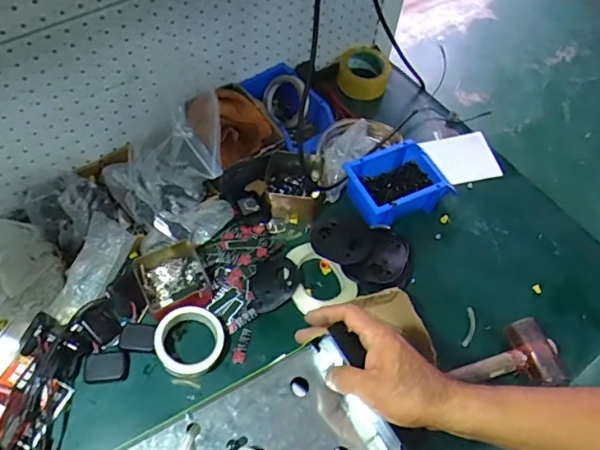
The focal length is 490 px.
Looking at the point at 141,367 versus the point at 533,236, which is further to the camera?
the point at 533,236

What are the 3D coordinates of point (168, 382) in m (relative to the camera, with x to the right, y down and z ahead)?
(-0.190, 0.229, 0.713)

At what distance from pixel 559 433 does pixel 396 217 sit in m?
0.48

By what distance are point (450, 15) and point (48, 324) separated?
2.05 metres

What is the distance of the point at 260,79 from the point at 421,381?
67.6 centimetres

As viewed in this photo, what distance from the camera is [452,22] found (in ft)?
7.04

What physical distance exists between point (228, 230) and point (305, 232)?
133 millimetres

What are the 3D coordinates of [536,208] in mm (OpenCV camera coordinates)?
(446, -32, 927)

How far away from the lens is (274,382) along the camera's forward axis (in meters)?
0.50

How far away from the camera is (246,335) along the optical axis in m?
0.75

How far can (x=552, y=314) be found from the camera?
81.1 centimetres

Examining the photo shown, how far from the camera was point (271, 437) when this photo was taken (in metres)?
0.47

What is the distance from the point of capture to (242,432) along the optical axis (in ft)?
1.53

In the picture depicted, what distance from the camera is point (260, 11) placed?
80.0 centimetres

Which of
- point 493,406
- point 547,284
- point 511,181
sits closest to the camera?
point 493,406

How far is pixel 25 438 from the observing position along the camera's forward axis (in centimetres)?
66.5

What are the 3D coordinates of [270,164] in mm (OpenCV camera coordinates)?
(-54, -111, 904)

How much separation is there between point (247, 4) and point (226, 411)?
60.6cm

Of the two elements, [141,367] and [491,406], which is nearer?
[491,406]

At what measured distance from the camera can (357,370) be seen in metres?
0.46

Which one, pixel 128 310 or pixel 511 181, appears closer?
pixel 128 310

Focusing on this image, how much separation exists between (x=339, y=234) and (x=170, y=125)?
0.34 metres

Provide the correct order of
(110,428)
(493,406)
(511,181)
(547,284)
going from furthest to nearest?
1. (511,181)
2. (547,284)
3. (110,428)
4. (493,406)
